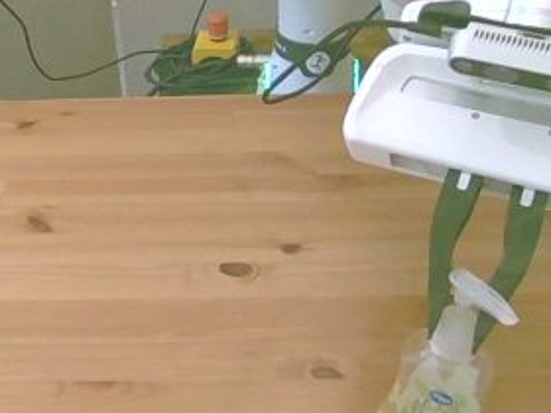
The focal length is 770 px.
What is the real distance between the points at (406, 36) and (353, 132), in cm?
7.3
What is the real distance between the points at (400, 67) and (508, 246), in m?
0.133
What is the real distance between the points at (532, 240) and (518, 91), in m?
0.095
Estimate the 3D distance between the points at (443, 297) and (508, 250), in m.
0.046
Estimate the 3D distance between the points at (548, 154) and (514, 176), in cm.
2.3
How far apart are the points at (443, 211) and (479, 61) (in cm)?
10.1
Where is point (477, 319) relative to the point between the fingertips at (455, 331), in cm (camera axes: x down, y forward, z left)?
-0.9, -1.1, -0.8
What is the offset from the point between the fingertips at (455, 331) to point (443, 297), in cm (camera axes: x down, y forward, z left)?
-1.9, -0.1, 0.7
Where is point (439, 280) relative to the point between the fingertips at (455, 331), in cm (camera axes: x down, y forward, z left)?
-2.9, 0.4, 0.8
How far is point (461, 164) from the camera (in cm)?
46.8
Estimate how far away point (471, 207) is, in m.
0.460
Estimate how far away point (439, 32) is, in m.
0.492
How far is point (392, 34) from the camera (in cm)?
60.2
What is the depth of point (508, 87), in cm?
47.9
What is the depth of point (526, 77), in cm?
46.4
